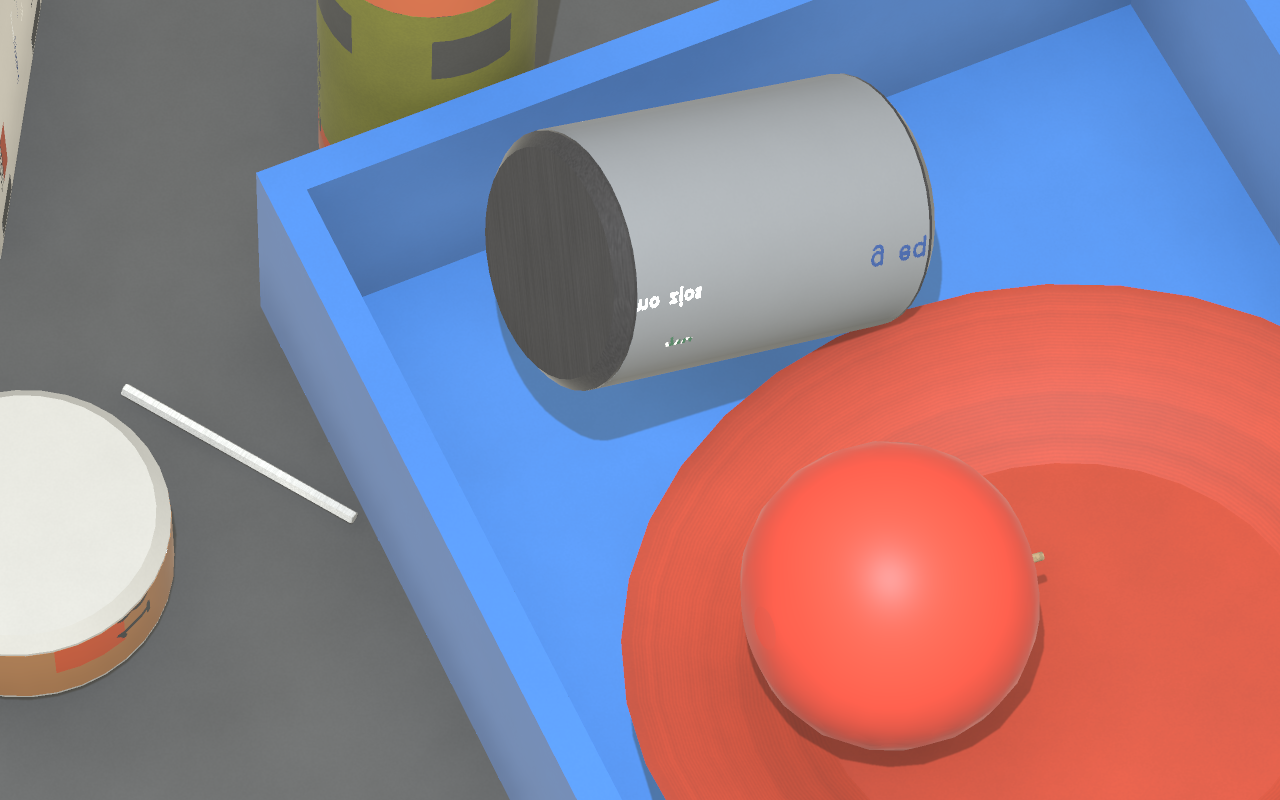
Find the real distance, not the image one, between the spot at column 1191, row 673 and the can at column 708, row 229. Answer in a sentence. I'd say 18 cm.
Guess how far the can at column 708, row 229 is from the lens. Tell me briefly. Close to 139 cm.
Estimate depth: the spot at column 1191, row 673. Tell me briefly. Somewhere near 140 cm.
What is the depth value of the spot at column 969, row 339? Tell me briefly. 146 cm or so.
